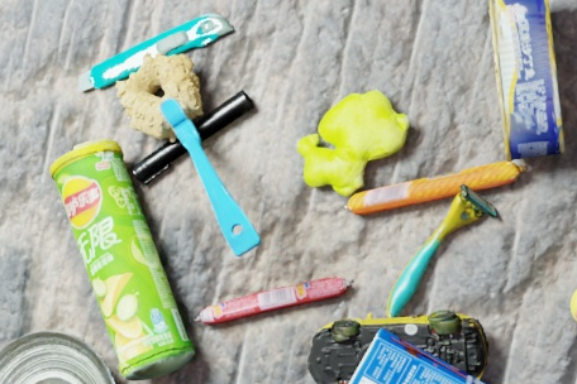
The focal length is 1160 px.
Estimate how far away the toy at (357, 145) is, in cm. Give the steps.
Edge pixels: (306, 184), (391, 102)
Actual size across the view ~ 10.6 cm
Size in the image = sqrt((391 - 306)**2 + (184 - 102)**2) = 118 px
Distance from the camera = focal length * actual size / size in the image = 1160 * 10.6 / 118 = 104.2 cm
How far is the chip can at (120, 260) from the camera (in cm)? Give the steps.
Edge pixels: (82, 143), (164, 375)
Actual size across the view ~ 22.8 cm
Size in the image = sqrt((164 - 82)**2 + (375 - 143)**2) = 246 px
Distance from the camera = focal length * actual size / size in the image = 1160 * 22.8 / 246 = 107.5 cm
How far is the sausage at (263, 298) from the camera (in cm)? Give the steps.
Edge pixels: (196, 317), (348, 282)
Actual size across the view ~ 14.3 cm
Size in the image = sqrt((348 - 196)**2 + (317 - 282)**2) = 156 px
Distance from the camera = focal length * actual size / size in the image = 1160 * 14.3 / 156 = 106.3 cm
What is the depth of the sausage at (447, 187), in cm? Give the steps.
Edge pixels: (347, 207), (525, 168)
Actual size across the view ~ 16.0 cm
Size in the image = sqrt((525 - 347)**2 + (207 - 168)**2) = 182 px
Distance from the camera = focal length * actual size / size in the image = 1160 * 16.0 / 182 = 102.0 cm
